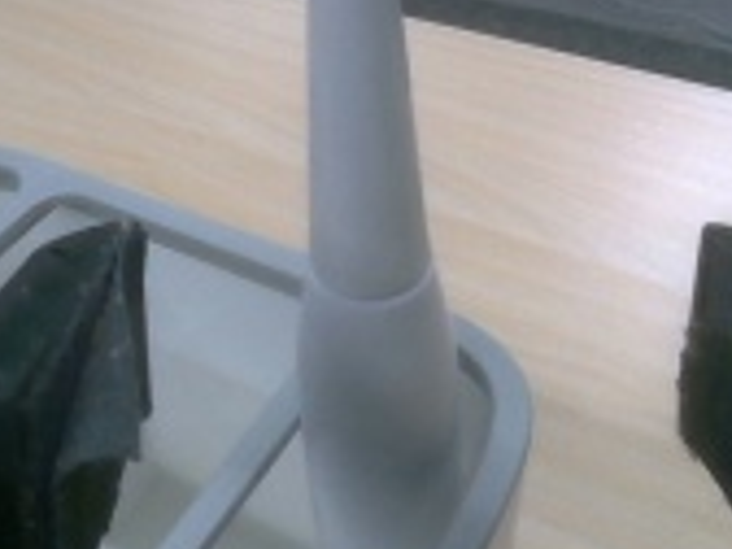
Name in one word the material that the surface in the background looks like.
Wood
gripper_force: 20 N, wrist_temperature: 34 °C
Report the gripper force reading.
20 N
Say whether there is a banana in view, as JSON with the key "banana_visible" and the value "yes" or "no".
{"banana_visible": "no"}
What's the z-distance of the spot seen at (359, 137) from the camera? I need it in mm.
109 mm
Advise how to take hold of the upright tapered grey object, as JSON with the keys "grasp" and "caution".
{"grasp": "close the jaws gently on opposite sides of the shaft, then lift straight up", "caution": "avoid knocking the rim and divider around it"}
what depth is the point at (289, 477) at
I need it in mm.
159 mm
